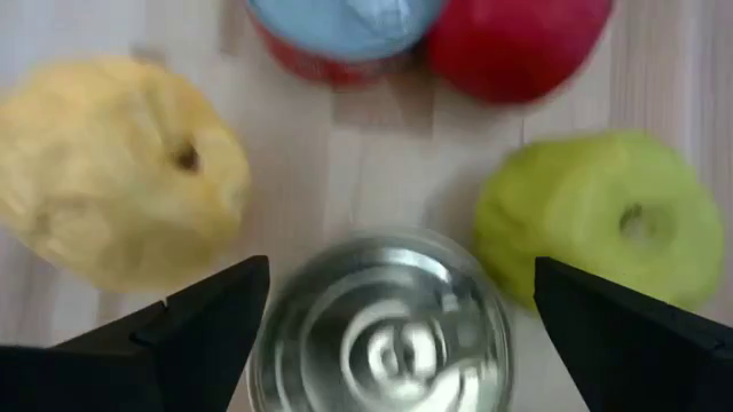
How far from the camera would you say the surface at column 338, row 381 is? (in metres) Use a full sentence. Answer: The range from the camera to the surface at column 338, row 381 is 0.110 metres.
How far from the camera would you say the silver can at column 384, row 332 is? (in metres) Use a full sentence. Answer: The range from the camera to the silver can at column 384, row 332 is 0.113 metres.
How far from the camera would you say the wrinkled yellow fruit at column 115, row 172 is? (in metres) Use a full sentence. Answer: The range from the camera to the wrinkled yellow fruit at column 115, row 172 is 0.097 metres.
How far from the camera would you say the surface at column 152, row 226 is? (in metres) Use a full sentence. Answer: The range from the camera to the surface at column 152, row 226 is 0.102 metres.
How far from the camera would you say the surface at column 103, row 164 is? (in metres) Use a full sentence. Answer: The range from the camera to the surface at column 103, row 164 is 0.096 metres.
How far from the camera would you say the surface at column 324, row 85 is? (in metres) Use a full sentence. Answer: The range from the camera to the surface at column 324, row 85 is 0.163 metres.
